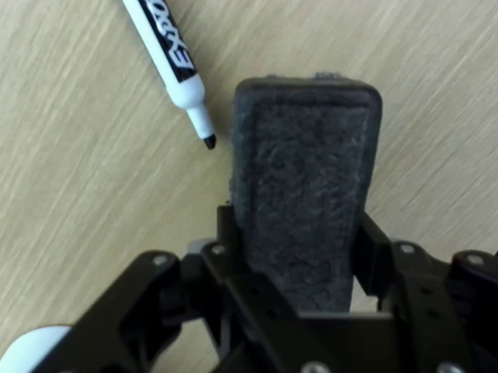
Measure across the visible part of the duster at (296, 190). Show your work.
Real size ≈ 5.1 cm
Endpoints: (229, 187), (366, 195)
Apparent size = sqrt((366 - 229)^2 + (195 - 187)^2) = 137 px
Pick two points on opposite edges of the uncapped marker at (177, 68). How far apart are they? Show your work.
Real size ≈ 1.6 cm
Endpoints: (160, 77), (193, 61)
Apparent size = sqrt((193 - 160)^2 + (77 - 61)^2) = 37 px
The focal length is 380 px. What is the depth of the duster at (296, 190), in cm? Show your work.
Depth = focal length * real size / apparent size = 380 * 5.1 / 137 = 14.1 cm
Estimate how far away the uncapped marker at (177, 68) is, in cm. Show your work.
Depth = focal length * real size / apparent size = 380 * 1.6 / 37 = 16.4 cm
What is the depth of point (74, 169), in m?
0.205
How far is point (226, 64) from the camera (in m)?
0.184
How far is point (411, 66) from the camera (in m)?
0.183
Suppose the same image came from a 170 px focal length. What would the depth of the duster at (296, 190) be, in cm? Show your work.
Depth = focal length * real size / apparent size = 170 * 5.1 / 137 = 6.3 cm
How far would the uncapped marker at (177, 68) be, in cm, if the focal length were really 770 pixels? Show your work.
Depth = focal length * real size / apparent size = 770 * 1.6 / 37 = 33.3 cm
